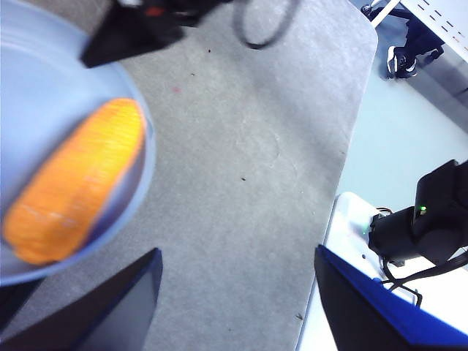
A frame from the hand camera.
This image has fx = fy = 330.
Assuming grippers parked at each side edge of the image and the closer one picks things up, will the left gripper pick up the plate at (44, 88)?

Yes

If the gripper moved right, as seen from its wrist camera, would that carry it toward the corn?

No

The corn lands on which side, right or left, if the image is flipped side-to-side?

Right

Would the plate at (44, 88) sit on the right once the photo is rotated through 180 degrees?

Yes

